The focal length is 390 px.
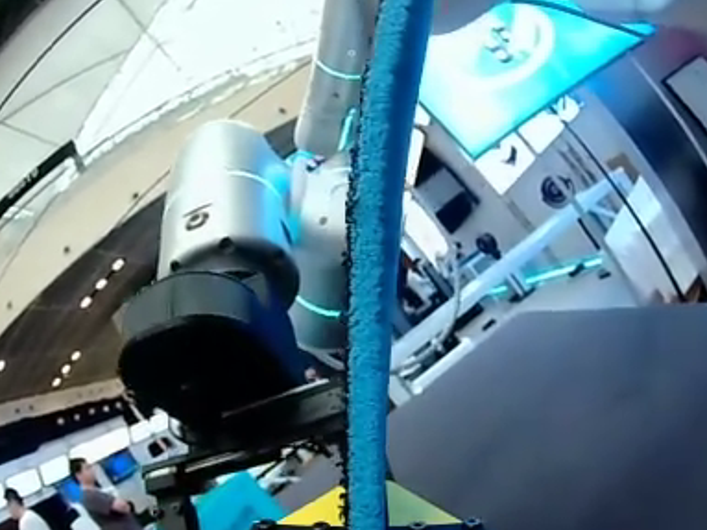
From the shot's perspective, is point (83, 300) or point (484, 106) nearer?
point (484, 106)

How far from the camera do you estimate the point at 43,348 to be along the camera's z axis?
5.683 metres

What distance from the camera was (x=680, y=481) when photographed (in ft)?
0.484

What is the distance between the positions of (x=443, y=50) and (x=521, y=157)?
9.930 feet

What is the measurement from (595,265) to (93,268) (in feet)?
24.104

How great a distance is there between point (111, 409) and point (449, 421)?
805.8cm

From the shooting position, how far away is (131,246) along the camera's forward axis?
19.622ft

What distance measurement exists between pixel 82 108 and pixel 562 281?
769.4 centimetres

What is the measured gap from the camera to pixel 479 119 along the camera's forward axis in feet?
4.133

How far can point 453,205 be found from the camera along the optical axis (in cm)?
554.2

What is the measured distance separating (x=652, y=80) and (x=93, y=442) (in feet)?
27.392

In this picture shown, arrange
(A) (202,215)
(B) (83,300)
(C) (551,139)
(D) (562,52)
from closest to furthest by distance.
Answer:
(A) (202,215)
(D) (562,52)
(C) (551,139)
(B) (83,300)

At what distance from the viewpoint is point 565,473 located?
0.822ft

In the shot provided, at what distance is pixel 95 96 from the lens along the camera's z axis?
5174 mm

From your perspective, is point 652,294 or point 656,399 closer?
point 656,399

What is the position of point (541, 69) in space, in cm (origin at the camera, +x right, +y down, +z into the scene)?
(65.3, -74.0, 117.1)

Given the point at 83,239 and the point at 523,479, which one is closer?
the point at 523,479

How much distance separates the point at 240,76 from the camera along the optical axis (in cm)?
552.0

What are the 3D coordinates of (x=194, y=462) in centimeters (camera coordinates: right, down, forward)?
(-8.5, 9.9, 17.2)

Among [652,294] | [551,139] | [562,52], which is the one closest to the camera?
[562,52]

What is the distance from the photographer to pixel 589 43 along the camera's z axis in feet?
3.614

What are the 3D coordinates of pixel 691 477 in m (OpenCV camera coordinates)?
(0.206, 0.117, 0.142)

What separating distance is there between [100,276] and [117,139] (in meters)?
2.389
